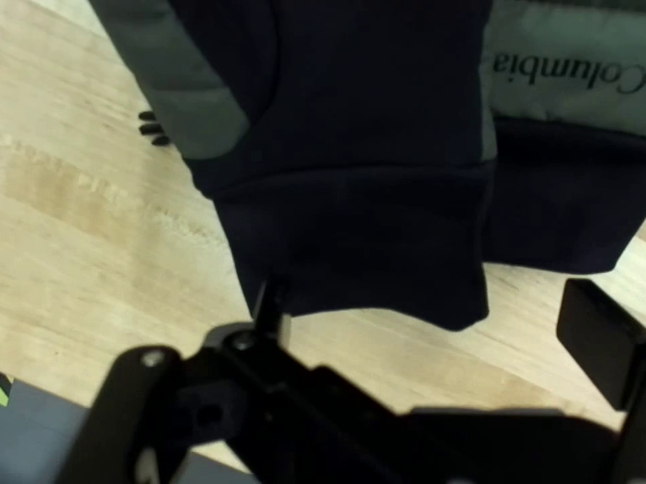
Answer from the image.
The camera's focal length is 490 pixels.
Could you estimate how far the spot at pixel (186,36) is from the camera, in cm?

Seen from the camera, the spot at pixel (186,36) lies at a depth of 13.2 centimeters.

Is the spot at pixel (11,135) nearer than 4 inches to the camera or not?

No

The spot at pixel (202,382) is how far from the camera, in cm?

The estimated depth of the spot at pixel (202,382) from the camera is 10.9 centimeters.

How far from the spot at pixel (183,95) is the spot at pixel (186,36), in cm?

Going straight from the spot at pixel (186,36) to the spot at pixel (183,95) covers 1.9 centimeters.

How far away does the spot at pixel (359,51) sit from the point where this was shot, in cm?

The z-distance from the camera to the spot at pixel (359,51) is 13.3 centimeters.

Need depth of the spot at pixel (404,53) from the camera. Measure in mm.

Along the camera's viewing axis, the spot at pixel (404,53) is 130 millimeters out.

